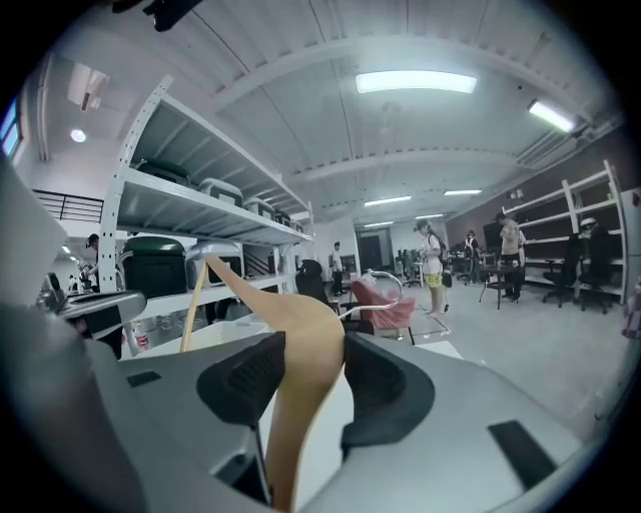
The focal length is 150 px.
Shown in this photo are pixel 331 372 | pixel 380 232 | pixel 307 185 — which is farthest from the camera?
pixel 380 232

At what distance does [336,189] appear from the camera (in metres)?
3.408

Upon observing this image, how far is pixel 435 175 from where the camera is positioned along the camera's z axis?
2.666m

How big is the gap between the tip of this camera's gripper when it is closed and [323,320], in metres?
0.015

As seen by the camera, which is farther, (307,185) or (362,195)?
(362,195)

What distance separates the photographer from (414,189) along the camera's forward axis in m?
3.429

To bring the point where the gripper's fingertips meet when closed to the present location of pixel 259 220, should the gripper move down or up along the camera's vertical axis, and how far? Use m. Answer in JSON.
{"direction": "up", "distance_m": 0.303}

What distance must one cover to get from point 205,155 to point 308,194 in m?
3.023

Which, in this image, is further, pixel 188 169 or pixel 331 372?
pixel 188 169

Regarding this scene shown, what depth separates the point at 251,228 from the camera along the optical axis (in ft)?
3.839

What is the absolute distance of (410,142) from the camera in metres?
1.812

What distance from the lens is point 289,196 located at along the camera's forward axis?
152.1 centimetres

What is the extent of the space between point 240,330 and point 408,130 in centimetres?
287.0

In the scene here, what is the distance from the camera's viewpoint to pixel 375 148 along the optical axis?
79.87 inches

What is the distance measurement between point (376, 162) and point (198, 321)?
435.8 cm

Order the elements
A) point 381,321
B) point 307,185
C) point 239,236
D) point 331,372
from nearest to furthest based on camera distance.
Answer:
1. point 331,372
2. point 239,236
3. point 381,321
4. point 307,185

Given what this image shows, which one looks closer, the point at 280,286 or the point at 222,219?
the point at 222,219

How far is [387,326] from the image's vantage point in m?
1.515

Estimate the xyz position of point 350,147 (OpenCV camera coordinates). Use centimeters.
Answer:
(54.5, -176.1, 201.6)

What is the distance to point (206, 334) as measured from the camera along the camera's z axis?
46.0cm

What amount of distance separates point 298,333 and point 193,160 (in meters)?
1.205

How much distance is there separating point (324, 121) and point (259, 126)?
2.637ft

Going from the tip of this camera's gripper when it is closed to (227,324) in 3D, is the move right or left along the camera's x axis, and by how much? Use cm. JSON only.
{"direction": "left", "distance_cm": 34.1}

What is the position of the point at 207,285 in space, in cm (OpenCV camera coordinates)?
(-56.2, 13.3, 68.5)

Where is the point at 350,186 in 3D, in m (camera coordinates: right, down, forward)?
(0.815, -1.715, 3.290)

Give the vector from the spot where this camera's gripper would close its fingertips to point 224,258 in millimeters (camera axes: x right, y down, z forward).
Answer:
(-514, -63, 686)

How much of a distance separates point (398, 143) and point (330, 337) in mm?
2908
